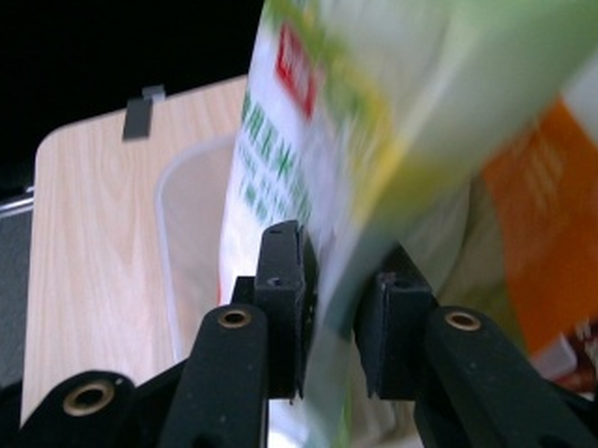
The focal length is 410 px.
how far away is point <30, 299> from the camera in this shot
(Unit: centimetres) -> Looks like 25.7 centimetres.
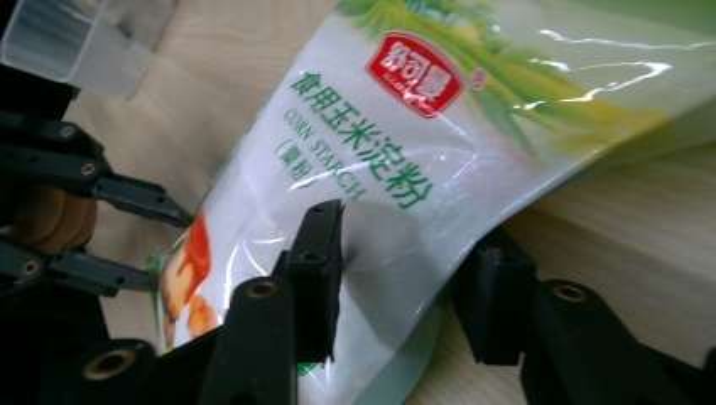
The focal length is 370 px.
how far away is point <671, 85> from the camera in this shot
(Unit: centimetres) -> Looks like 8.1 centimetres.
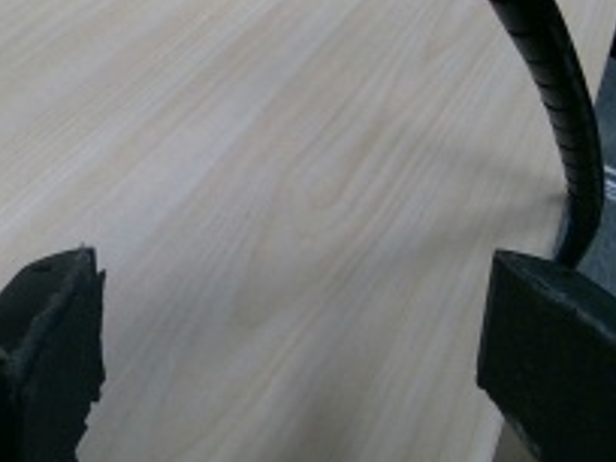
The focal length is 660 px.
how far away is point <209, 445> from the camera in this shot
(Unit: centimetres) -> Looks like 14.9 centimetres.
